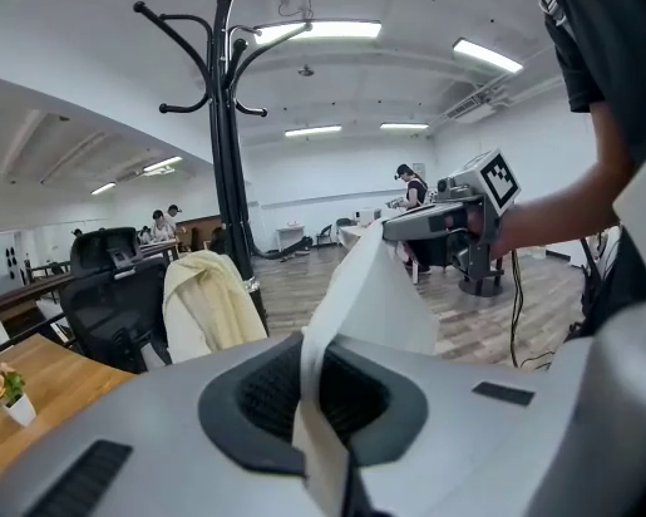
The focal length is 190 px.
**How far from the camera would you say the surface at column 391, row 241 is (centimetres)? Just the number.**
23

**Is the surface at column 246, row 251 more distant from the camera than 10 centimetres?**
yes

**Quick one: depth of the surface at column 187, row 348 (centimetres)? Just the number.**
20

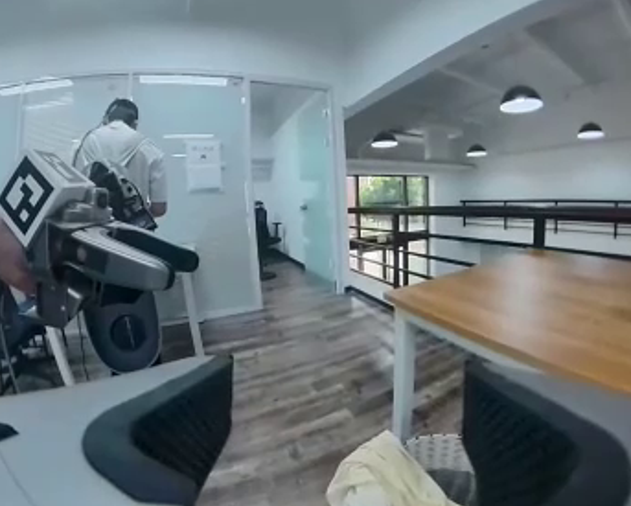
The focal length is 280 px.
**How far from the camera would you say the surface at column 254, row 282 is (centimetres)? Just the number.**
286

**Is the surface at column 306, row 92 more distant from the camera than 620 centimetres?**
no

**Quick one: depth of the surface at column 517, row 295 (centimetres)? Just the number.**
70

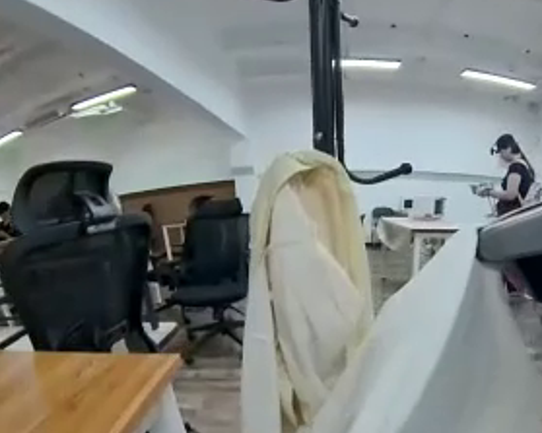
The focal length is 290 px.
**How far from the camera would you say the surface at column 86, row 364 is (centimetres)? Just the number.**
49

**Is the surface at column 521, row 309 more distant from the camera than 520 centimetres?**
no

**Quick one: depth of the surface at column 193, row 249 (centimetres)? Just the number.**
246

